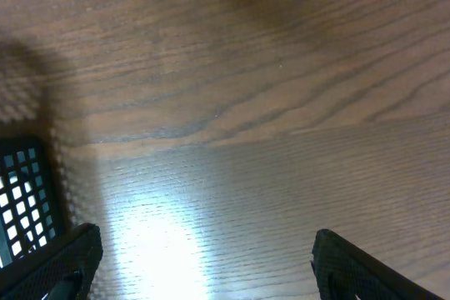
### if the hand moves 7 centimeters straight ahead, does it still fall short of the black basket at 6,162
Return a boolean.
true

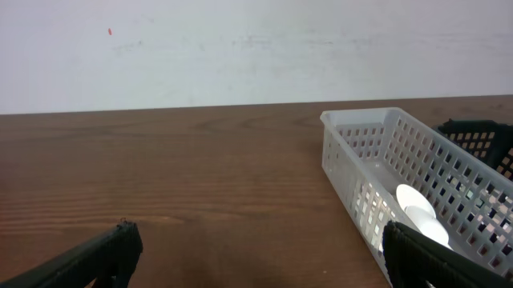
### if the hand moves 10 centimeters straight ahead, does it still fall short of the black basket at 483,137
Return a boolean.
true

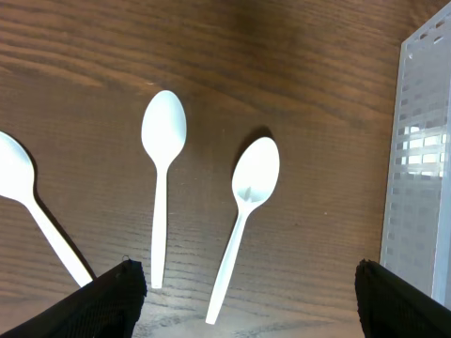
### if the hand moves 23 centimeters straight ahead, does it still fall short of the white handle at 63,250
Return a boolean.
false

